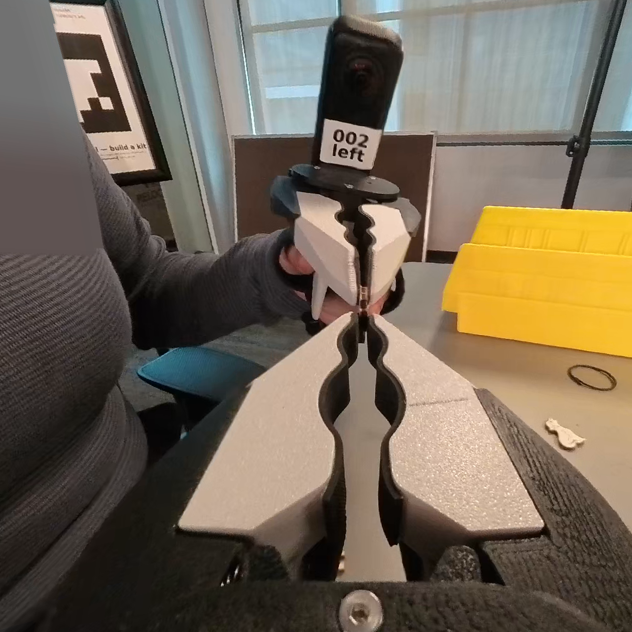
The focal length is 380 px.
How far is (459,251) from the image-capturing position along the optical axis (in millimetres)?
363

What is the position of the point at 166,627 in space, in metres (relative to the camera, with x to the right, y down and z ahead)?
(-0.019, 0.040, 0.048)

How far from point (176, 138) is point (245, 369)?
9.415 feet

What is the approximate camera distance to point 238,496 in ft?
0.228

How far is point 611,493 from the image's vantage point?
20.6 cm

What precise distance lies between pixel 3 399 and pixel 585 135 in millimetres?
988

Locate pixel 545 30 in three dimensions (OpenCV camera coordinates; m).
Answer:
(1.309, -1.598, 2.155)

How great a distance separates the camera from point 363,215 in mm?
219

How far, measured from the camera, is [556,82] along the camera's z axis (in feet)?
7.244

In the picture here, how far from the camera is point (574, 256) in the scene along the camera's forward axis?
31.5 centimetres

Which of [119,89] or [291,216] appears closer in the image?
[291,216]

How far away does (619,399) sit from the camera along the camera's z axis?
28.3 cm

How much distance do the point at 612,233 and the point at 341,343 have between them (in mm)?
517

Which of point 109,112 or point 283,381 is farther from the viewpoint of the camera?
point 109,112

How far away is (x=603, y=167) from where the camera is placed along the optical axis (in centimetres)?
222.6

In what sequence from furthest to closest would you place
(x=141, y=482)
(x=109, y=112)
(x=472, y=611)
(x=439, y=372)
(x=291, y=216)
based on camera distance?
(x=109, y=112) > (x=291, y=216) > (x=439, y=372) > (x=141, y=482) > (x=472, y=611)

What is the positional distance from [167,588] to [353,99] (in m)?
0.264
